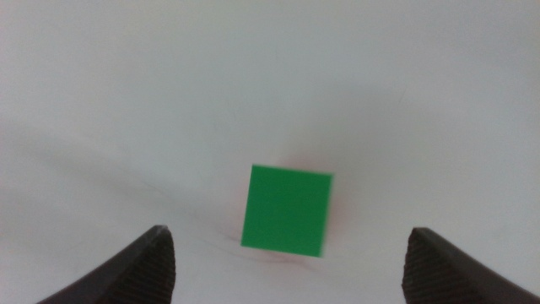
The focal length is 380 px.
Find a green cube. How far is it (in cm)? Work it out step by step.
Pixel: (289, 192)
Edges: (281, 250), (292, 169)
Size in pixels = sqrt((292 - 281)**2 + (250 - 169)**2) = 82 px
True size ~ 4.9 cm
Depth = focal length * true size / size in pixels = 380 * 4.9 / 82 = 22.7 cm
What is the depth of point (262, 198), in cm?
23.4
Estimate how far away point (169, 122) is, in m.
0.345
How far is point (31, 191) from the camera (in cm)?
34.4
